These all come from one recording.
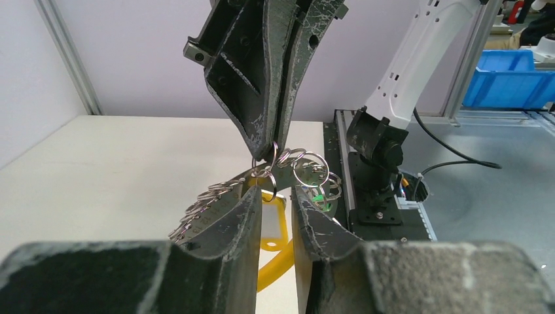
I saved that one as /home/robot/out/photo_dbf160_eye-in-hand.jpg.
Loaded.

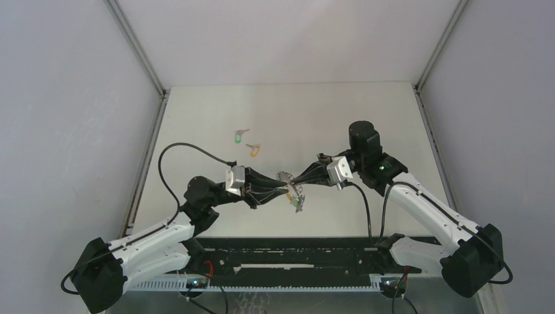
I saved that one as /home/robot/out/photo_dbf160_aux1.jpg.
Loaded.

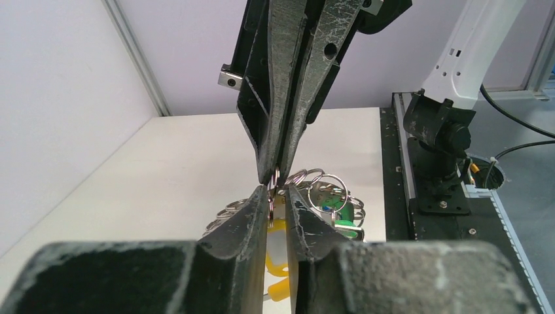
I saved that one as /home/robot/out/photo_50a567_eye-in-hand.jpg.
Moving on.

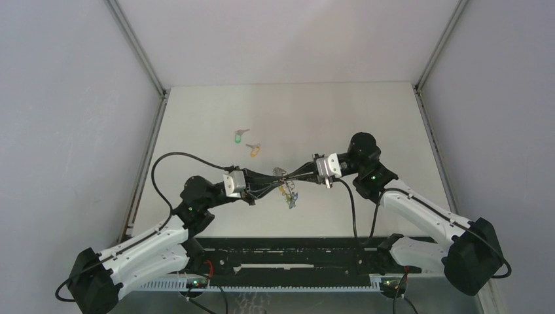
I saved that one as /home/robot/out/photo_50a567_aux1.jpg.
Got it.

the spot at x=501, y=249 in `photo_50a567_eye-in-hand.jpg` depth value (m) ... 0.37
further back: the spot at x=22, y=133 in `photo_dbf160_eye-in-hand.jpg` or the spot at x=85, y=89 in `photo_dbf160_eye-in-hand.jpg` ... spot at x=85, y=89 in `photo_dbf160_eye-in-hand.jpg`
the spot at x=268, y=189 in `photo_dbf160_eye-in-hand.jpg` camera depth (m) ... 0.16
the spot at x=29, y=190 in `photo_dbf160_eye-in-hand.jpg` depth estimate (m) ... 0.55
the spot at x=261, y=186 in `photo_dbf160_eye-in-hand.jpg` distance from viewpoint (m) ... 0.16
